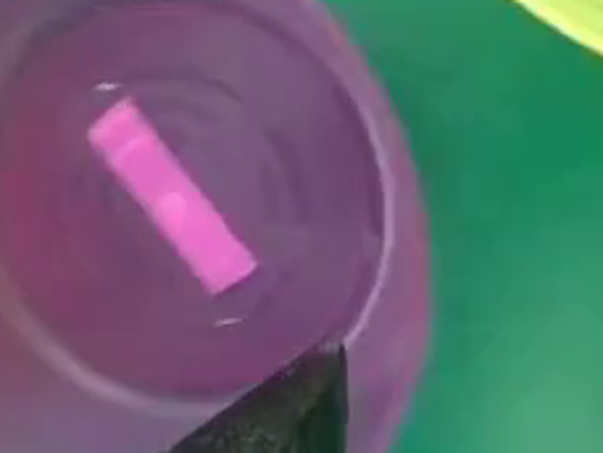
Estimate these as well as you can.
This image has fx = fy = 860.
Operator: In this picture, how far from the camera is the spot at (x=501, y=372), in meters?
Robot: 0.199 m
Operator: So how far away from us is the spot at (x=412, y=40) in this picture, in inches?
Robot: 7.2 in
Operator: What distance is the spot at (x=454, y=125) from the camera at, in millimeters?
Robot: 186 mm
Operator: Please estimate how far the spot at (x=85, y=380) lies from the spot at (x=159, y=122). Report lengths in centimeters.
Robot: 6.4 cm
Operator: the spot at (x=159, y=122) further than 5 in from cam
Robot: yep
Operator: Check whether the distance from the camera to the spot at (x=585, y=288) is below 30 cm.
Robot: yep
